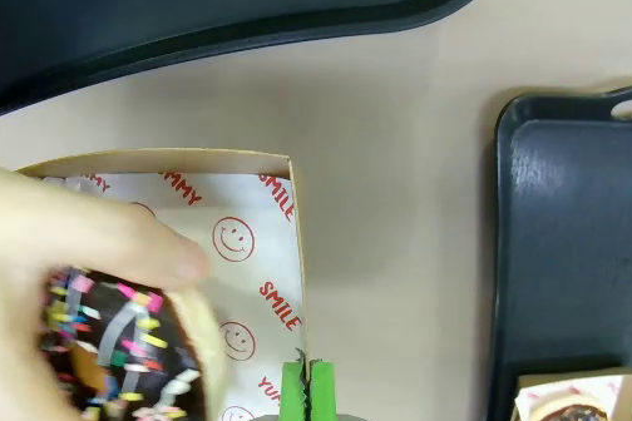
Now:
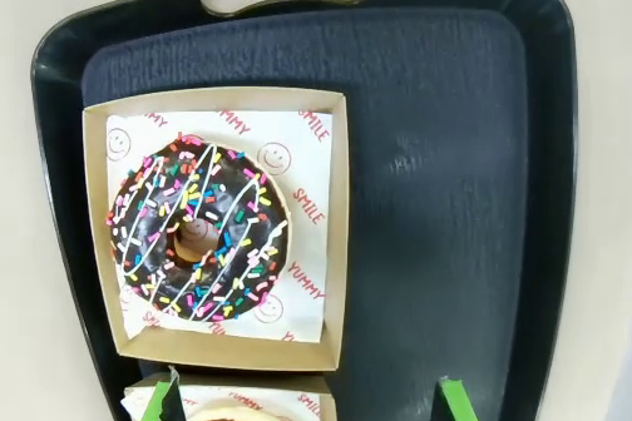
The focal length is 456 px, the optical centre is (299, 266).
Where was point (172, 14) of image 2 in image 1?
[591, 112]
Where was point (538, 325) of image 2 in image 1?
out of view
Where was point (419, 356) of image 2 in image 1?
out of view
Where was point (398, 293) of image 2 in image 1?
out of view
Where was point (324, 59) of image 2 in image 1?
out of view
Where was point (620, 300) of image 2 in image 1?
out of view
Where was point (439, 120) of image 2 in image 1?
out of view
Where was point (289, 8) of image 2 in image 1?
out of view
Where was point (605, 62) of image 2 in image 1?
out of view
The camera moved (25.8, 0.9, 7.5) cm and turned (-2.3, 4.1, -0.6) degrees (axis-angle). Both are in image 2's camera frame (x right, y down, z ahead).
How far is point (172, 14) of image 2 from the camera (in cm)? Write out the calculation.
Same point in image 1: (591, 112)
Lens distortion: too large to triangulate
Depth ≈ 20.3 cm
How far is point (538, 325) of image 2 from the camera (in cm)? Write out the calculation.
Same point in image 1: out of view, so can't triangulate
Depth ≈ 24.6 cm
